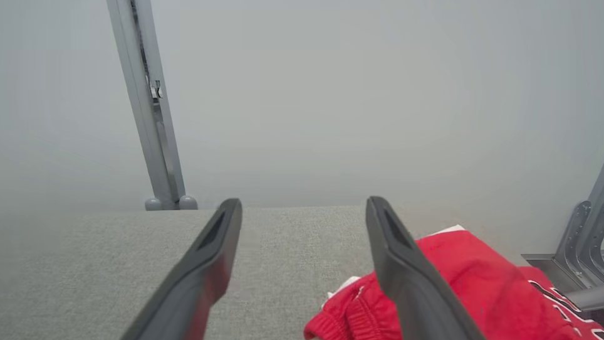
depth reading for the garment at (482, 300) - 19 cm
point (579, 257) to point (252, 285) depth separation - 49 cm
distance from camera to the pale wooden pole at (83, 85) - can't see any pale wooden pole
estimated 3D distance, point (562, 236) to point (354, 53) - 71 cm
